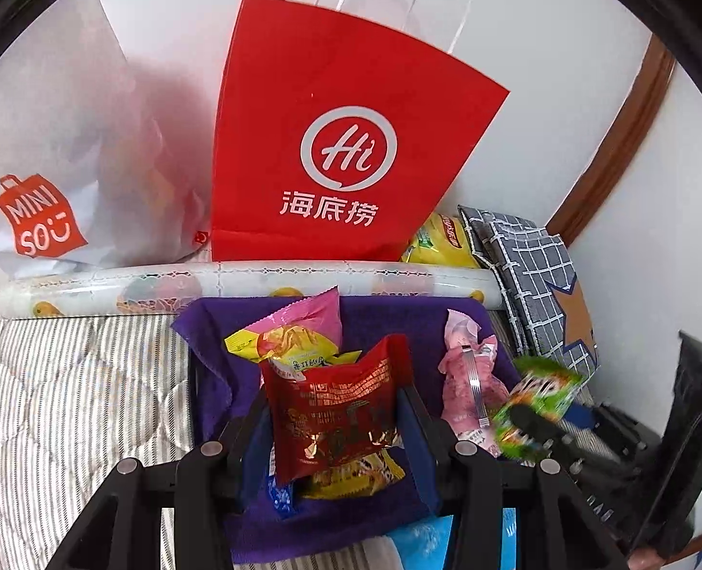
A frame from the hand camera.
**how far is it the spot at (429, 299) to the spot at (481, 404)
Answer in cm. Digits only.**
13.2

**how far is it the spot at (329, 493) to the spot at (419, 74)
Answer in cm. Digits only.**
32.1

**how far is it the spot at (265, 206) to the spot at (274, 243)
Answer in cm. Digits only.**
4.5

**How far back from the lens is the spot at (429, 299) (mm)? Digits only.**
329

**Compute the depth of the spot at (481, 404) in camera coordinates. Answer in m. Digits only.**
0.242

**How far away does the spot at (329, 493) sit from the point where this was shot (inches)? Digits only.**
6.6

